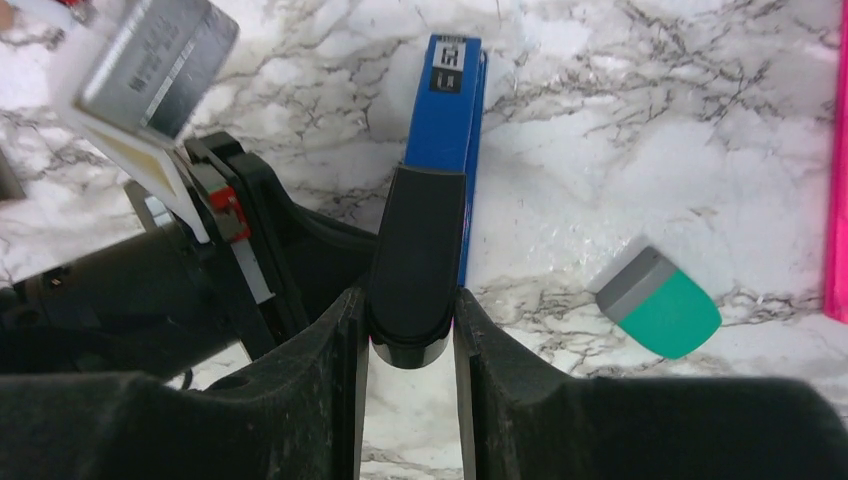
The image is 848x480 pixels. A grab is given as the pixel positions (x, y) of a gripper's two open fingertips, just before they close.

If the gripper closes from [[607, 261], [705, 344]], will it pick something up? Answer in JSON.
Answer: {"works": true}

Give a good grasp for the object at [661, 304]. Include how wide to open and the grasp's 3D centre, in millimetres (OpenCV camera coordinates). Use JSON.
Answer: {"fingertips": [[600, 347], [717, 252]], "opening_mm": 80, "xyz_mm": [127, 33, 239]}

